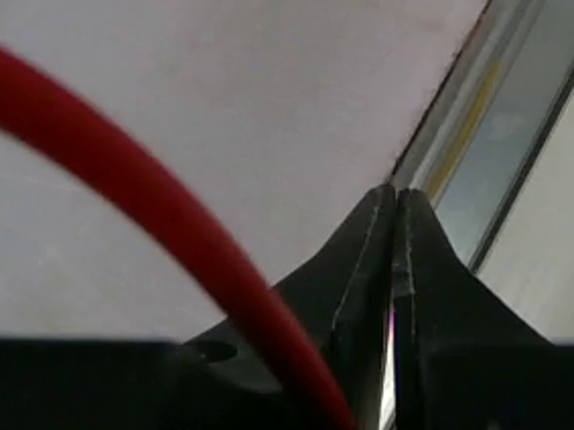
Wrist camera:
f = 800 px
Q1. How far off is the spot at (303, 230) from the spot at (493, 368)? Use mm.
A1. It comes to 242 millimeters.

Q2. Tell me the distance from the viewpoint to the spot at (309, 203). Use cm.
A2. 27.7 centimeters from the camera.

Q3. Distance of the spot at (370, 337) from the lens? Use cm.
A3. Close to 8.2 centimeters.

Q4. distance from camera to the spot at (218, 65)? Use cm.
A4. Depth: 30.6 centimeters.

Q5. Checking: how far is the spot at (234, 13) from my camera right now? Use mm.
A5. It's about 310 millimeters away.

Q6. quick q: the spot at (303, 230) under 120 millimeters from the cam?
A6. no

